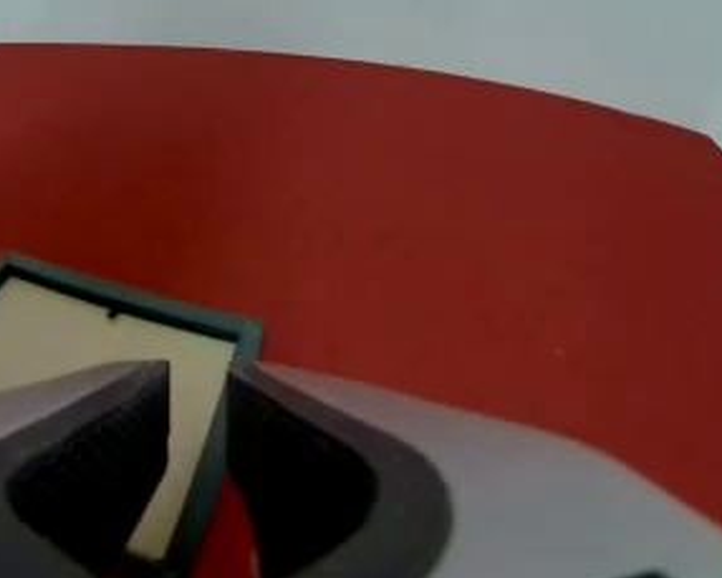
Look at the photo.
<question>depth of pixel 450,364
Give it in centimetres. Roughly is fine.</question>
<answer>Roughly 20 centimetres from the viewpoint.</answer>
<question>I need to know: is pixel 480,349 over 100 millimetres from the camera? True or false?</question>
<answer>true</answer>
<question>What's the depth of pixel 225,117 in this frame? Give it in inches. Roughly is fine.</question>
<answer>Its depth is about 12 inches.</answer>
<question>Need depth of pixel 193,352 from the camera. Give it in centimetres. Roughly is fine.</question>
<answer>Around 16 centimetres.</answer>
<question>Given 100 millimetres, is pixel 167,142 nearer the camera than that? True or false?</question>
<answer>false</answer>
